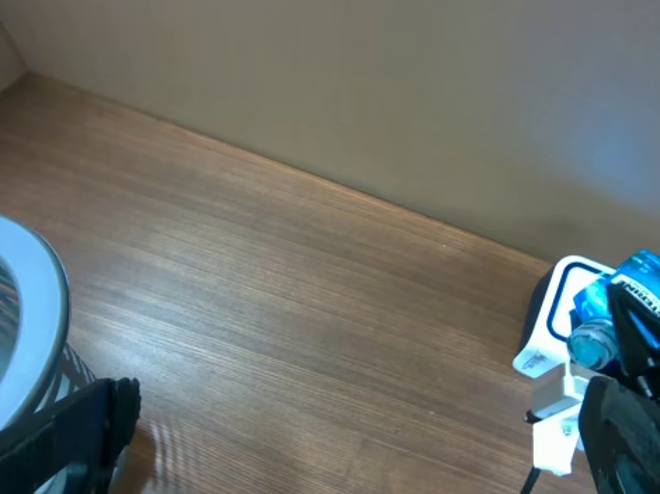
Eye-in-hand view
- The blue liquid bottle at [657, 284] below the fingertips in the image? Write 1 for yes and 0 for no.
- 0
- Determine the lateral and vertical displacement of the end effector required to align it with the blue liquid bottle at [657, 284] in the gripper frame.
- right: 25.3 cm / down: 12.5 cm
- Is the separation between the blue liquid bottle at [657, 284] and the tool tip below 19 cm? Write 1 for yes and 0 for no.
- 0
